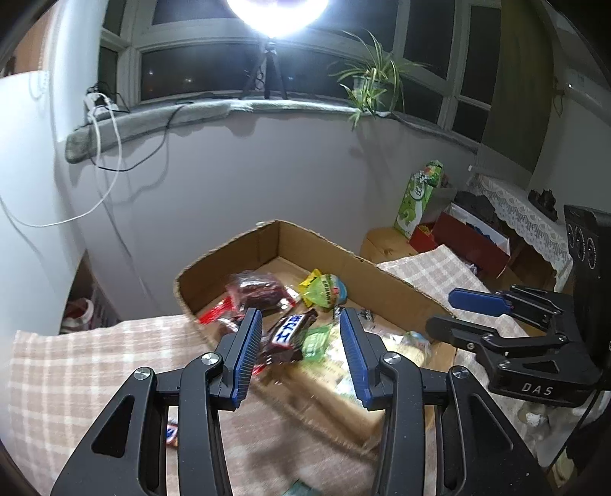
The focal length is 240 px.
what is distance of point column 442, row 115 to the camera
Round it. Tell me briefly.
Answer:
About 149 centimeters from the camera.
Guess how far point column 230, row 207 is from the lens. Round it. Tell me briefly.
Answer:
Approximately 59 centimeters.
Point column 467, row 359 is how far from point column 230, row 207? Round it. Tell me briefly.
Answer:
60 centimeters
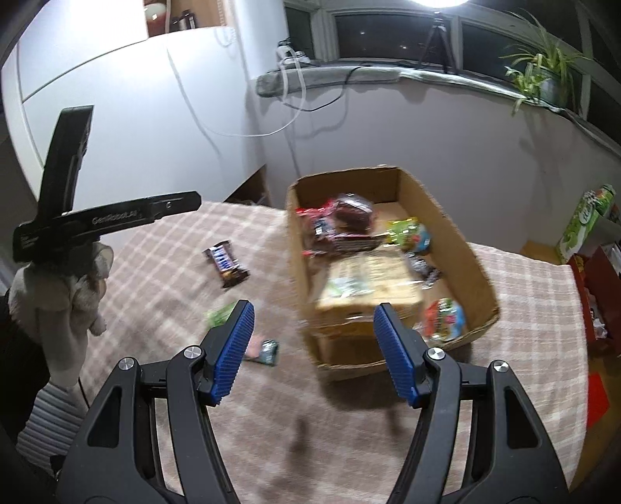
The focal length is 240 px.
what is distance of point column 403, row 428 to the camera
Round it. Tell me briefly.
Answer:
About 15 centimeters from the camera.
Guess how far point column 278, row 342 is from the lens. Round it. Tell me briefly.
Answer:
Approximately 22 centimeters.
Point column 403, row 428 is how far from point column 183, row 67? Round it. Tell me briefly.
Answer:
74 centimeters
